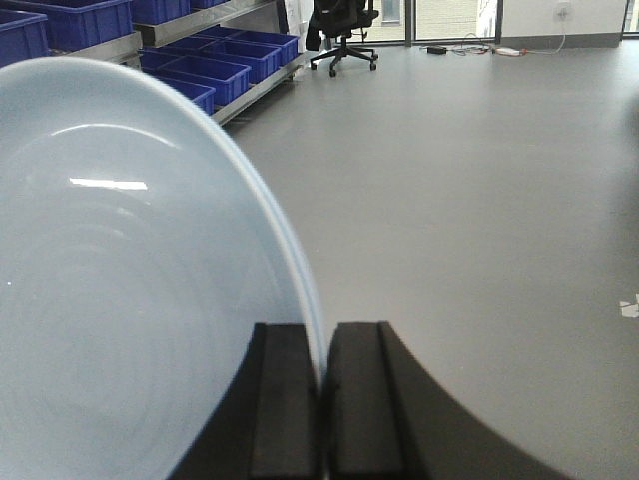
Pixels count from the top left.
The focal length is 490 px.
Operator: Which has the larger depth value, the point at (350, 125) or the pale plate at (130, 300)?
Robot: point at (350, 125)
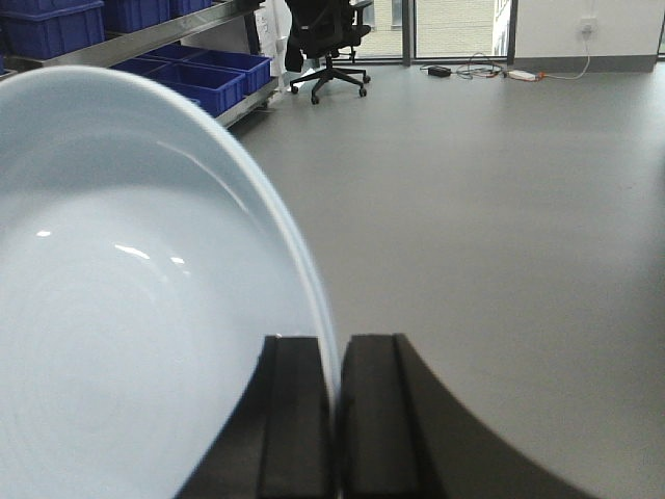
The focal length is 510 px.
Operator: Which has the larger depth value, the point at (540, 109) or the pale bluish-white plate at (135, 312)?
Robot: point at (540, 109)
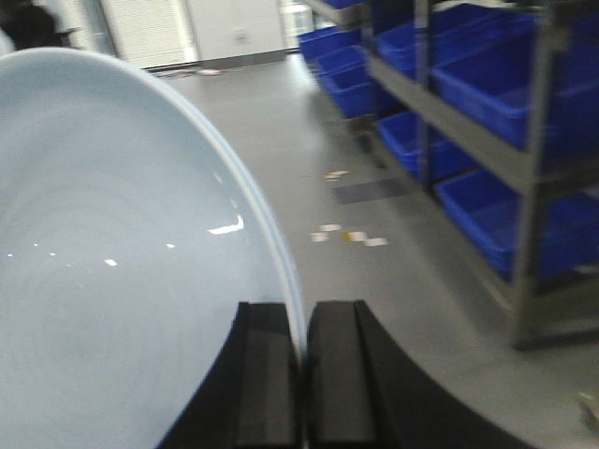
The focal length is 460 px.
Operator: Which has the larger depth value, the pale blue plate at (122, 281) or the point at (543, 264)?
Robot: point at (543, 264)
